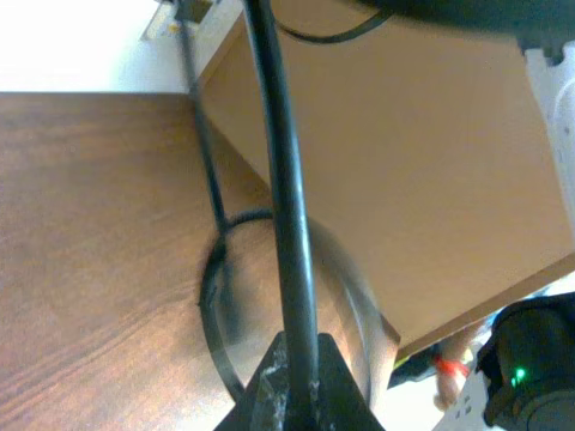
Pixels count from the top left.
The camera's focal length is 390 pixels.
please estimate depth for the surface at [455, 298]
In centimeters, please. 85.1 centimeters from the camera.
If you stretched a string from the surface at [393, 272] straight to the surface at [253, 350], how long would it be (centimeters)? I get 42.5 centimeters.
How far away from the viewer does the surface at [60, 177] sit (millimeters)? Its depth is about 582 millimeters.
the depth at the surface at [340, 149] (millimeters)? About 877 millimeters.
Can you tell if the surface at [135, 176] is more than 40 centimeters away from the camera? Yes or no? Yes
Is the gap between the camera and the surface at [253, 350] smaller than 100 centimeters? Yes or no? Yes
